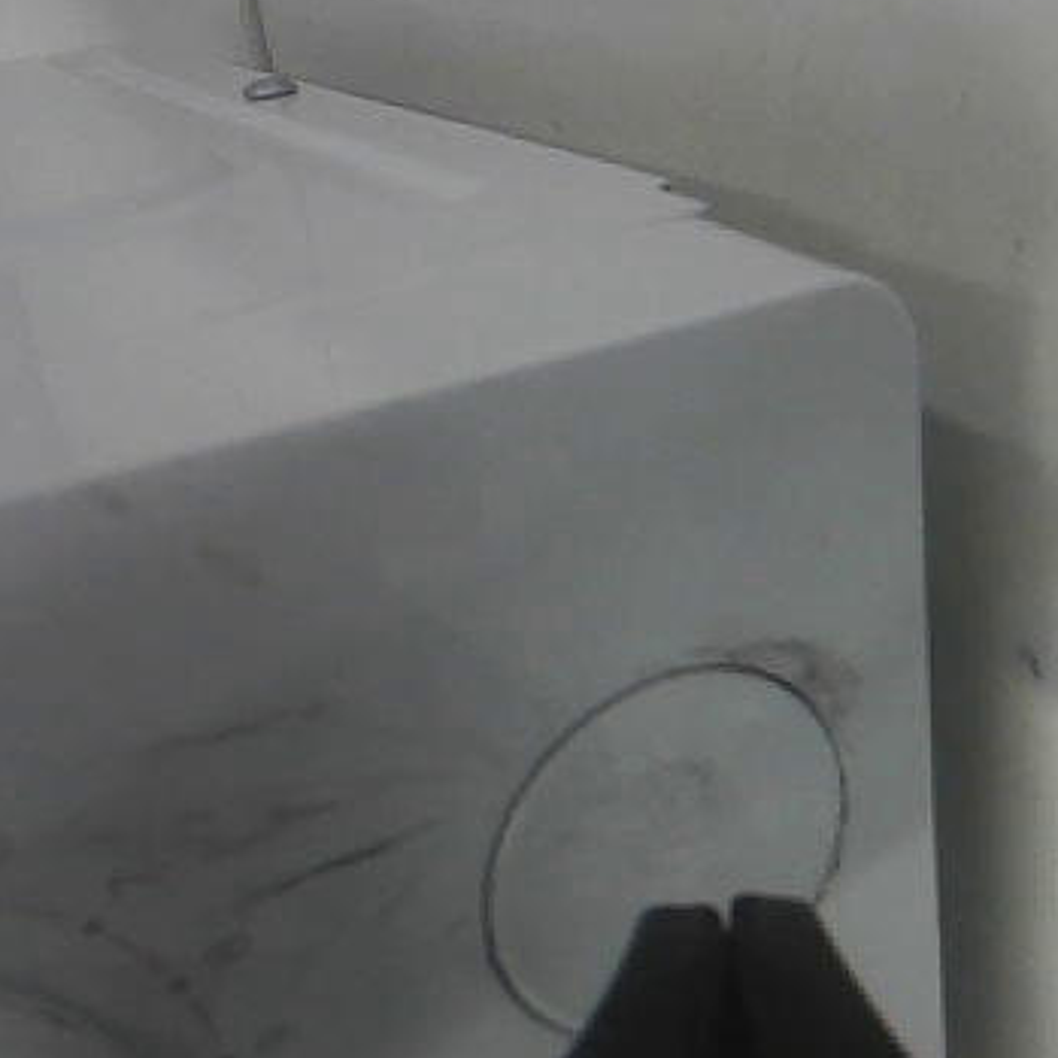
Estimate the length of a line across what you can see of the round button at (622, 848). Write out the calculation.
True span ≈ 3.4 cm
Edges: (486, 922), (827, 738)
Span in pixels = √((827 - 486)² + (922 - 738)²) = 387 px
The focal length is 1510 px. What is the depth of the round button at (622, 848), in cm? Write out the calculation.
Distance = focal length × true span / span in pixels = 1510 × 3.4 / 387 = 13.3 cm
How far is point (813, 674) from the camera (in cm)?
13.3
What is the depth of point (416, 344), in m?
0.116
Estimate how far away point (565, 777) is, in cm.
12.3
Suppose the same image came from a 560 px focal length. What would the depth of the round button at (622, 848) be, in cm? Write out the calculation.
Distance = focal length × true span / span in pixels = 560 × 3.4 / 387 = 4.9 cm
